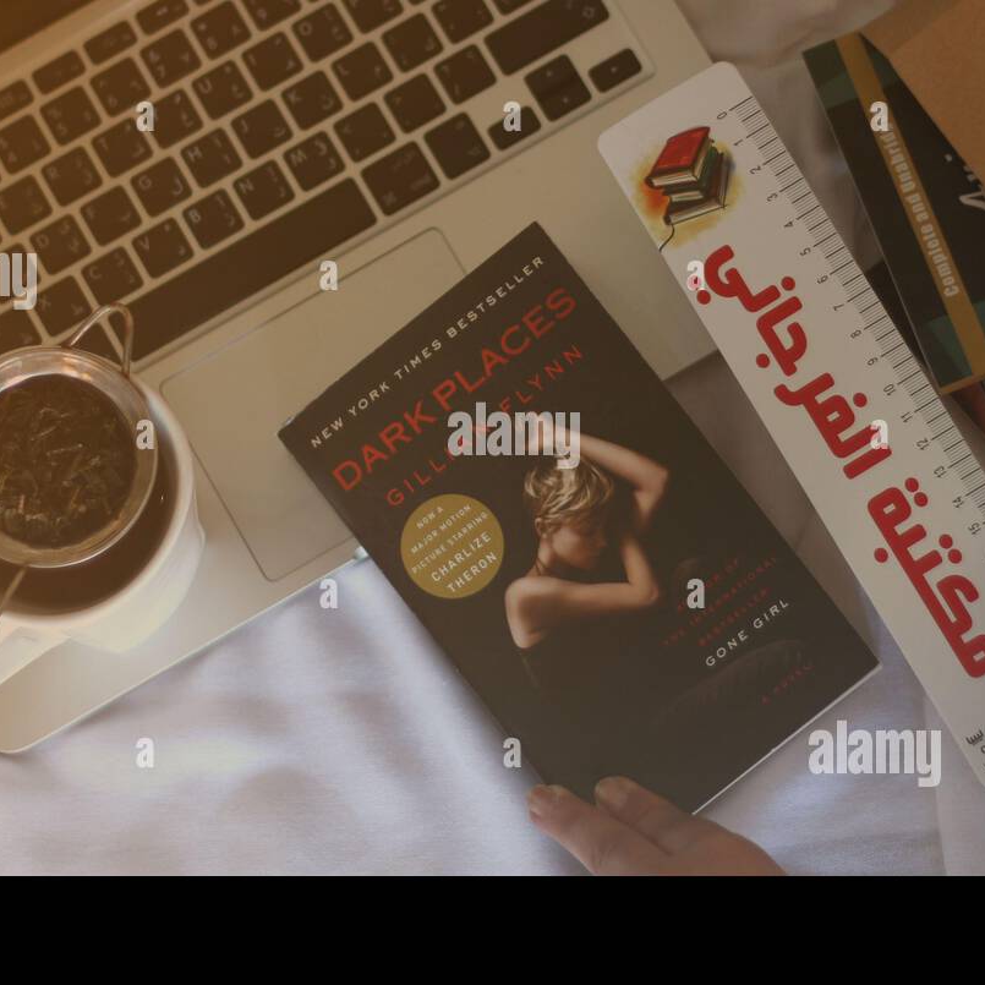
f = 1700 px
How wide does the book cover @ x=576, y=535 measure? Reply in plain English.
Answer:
I'd estimate 10.8 centimetres.
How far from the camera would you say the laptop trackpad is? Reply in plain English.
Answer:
I'd say 55.3 centimetres.
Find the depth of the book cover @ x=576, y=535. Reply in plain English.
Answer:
The depth is 54.8 centimetres.
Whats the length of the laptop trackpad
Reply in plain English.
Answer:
My estimate is 11.2 centimetres.
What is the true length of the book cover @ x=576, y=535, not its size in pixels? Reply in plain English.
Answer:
Somewhere around 17.9 centimetres.
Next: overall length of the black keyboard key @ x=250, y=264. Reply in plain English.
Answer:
Maybe 8.5 centimetres.
